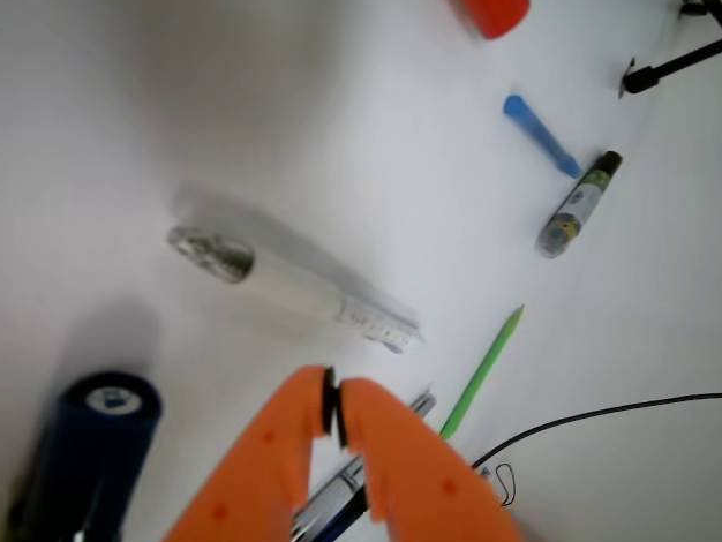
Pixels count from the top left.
is the spot at pixel (157,82) behind the spot at pixel (384,269) depth-wise
Yes or no?
No

Tell me how far into the scene the spot at pixel (457,404) sits, measured from the camera. Tell me briefly.
31.6 cm or so.

How far into the scene is the spot at pixel (108,300), counting from the camera? Answer in a sentence.
The camera is 7.6 cm from the spot at pixel (108,300).

What's the distance between the spot at pixel (384,269) and the spot at pixel (108,300)? Tell me briefly.
Looks like 8.9 cm.

